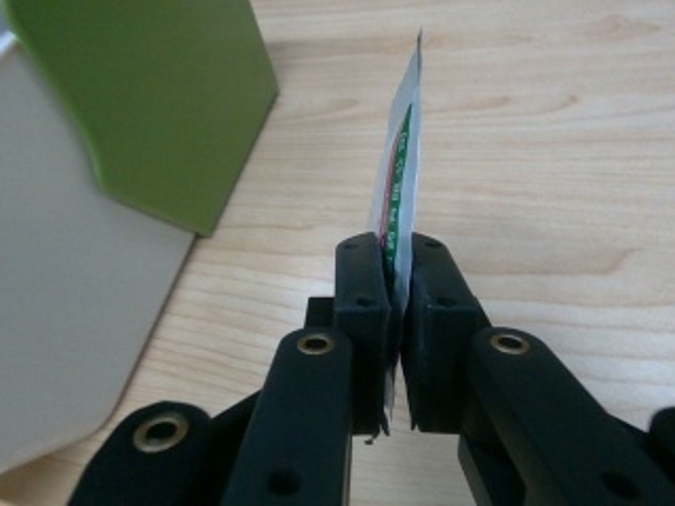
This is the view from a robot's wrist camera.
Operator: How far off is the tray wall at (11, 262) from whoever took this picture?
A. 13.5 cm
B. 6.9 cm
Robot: A.
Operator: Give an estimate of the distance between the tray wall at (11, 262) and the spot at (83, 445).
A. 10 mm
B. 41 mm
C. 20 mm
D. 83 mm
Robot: D.
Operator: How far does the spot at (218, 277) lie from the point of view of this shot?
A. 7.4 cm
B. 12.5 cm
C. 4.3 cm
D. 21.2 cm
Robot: D.
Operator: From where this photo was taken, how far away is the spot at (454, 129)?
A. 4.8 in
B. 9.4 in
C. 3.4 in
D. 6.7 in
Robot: B.
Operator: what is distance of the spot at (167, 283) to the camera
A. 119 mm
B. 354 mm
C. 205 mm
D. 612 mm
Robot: C.
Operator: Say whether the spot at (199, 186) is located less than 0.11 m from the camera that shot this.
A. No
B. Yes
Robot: A.
